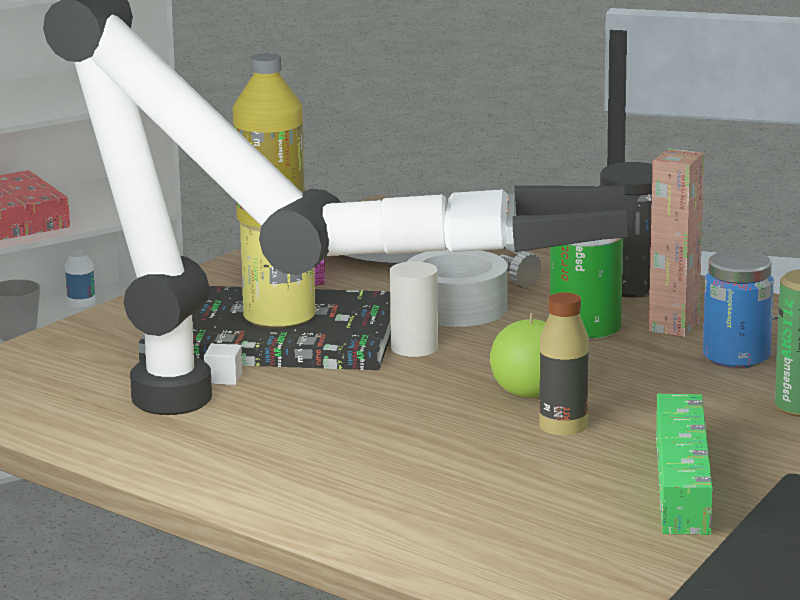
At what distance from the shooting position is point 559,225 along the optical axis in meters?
2.20

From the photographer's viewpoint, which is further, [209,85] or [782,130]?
[209,85]

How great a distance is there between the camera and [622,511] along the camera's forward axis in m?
2.25

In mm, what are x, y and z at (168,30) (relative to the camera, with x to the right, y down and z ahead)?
(-388, -452, 4285)

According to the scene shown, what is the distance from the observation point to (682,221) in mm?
2585

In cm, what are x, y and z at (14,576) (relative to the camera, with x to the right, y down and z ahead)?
(-61.2, 43.9, 405.8)

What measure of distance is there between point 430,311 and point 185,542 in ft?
5.49

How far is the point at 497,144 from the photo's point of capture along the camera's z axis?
20.208 feet

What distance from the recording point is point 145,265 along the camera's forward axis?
2.42 m

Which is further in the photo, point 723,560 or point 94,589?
point 94,589

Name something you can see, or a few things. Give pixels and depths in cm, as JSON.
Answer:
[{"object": "cube", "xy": [224, 363], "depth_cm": 251.8}, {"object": "bottle", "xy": [564, 367], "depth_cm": 237.6}]

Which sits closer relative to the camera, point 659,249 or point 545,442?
point 545,442

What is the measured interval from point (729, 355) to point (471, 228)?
17.33 inches

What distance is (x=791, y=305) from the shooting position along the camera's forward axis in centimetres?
239.6

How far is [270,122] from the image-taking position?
252.8cm

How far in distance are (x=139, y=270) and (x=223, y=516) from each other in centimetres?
29.8

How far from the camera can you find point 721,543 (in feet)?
7.08

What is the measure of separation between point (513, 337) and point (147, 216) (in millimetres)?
368
